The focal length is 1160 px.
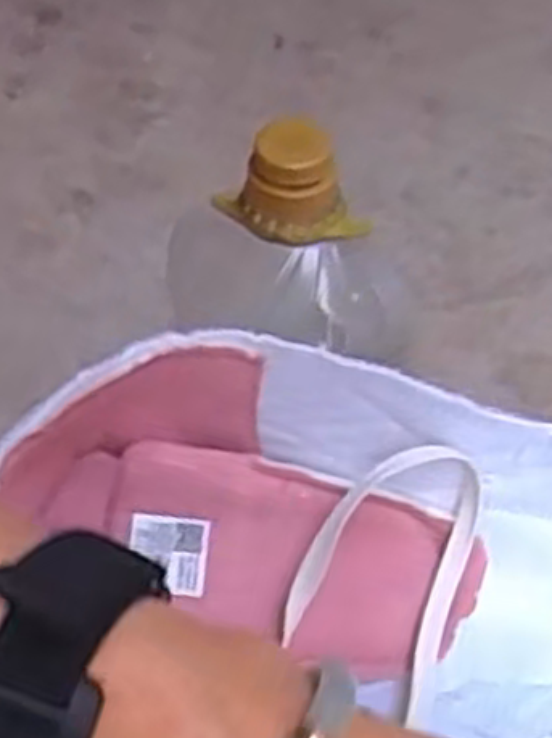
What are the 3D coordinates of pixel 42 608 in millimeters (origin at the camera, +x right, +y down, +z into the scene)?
(-49, 50, 242)

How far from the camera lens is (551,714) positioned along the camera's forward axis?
34.2 centimetres

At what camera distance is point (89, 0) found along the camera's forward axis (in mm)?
1341

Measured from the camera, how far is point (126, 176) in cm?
114.1

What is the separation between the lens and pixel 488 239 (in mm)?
1114

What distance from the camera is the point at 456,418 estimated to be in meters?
0.37

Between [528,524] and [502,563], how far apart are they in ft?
0.05

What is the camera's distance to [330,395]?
37.4 cm

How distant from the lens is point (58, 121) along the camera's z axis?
47.56 inches

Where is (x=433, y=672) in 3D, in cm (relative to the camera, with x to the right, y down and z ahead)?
(5.0, 9.7, 36.1)

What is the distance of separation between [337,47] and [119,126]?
254 mm

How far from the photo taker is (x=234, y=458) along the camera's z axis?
39.0 cm

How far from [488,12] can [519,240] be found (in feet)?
1.36

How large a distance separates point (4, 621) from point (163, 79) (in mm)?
1050

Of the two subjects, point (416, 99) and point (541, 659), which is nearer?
point (541, 659)

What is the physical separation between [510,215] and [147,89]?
0.39 m

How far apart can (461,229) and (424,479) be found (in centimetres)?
76.5

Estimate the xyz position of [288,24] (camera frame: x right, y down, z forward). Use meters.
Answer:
(0.016, -0.357, 1.286)

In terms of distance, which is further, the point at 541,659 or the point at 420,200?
the point at 420,200

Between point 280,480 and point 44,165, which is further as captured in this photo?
point 44,165

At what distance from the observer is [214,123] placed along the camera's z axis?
3.918 feet
